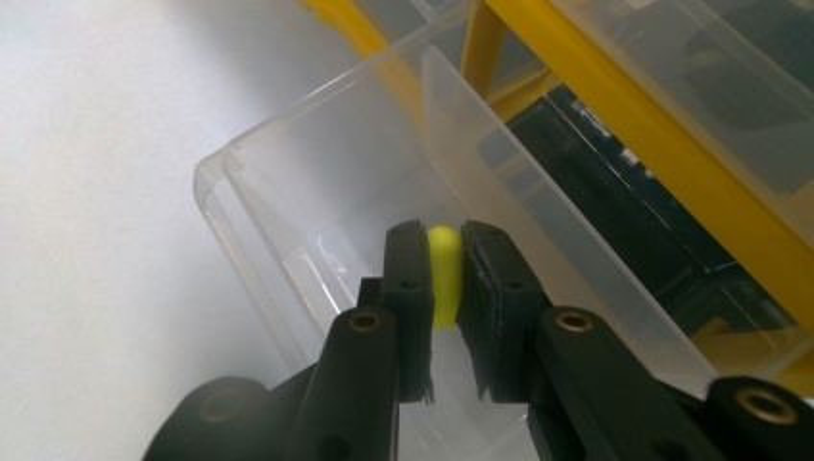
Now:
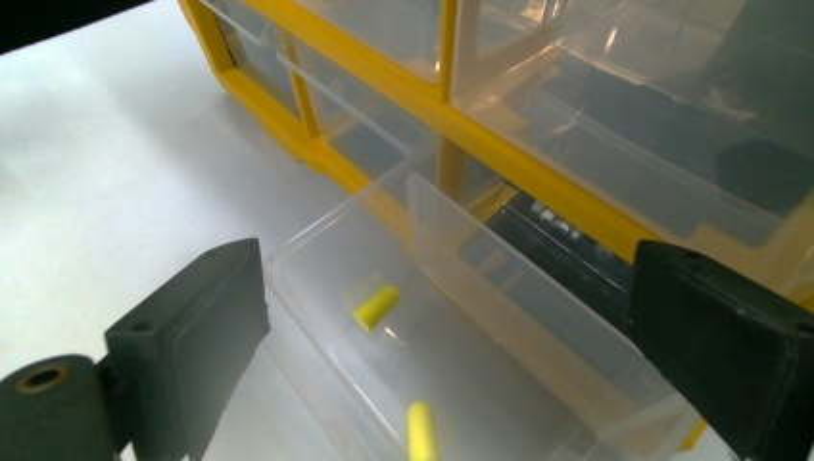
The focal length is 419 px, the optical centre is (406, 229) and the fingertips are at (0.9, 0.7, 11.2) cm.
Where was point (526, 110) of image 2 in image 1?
out of view
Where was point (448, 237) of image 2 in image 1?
[467, 128]
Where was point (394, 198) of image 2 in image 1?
[410, 71]
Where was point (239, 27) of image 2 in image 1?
out of view
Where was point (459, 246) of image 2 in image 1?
[479, 141]
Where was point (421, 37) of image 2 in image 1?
out of view
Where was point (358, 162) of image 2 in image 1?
[374, 17]
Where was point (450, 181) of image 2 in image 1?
[480, 58]
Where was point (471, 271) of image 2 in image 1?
[488, 173]
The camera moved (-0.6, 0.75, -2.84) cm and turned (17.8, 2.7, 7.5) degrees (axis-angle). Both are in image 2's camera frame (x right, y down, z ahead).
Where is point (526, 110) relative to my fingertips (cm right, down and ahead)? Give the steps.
Match in image 1: out of view, so can't triangulate
Depth by eye ≈ 13.4 cm
Right of the camera = (x - centre x) · depth / focal length = (526 - 406) · 13.4 / 419 = 3.8 cm
Down from the camera = (y - centre y) · depth / focal length = (110 - 229) · 13.4 / 419 = -3.8 cm
Offset = (right, down, depth) - fingertips = (3.8, -3.8, 13.4) - (0.9, 0.7, 11.2) = (2.9, -4.5, 2.2) cm
Between the fingers? no
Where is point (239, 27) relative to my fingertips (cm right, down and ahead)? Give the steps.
Match in image 1: out of view, so can't triangulate
Depth by eye ≈ 24.0 cm
Right of the camera ≈ -9.7 cm
Down from the camera ≈ -11.7 cm
Offset = (right, down, depth) - fingertips = (-9.7, -11.7, 24.0) - (0.9, 0.7, 11.2) = (-10.6, -12.4, 12.8) cm
Between the fingers? no
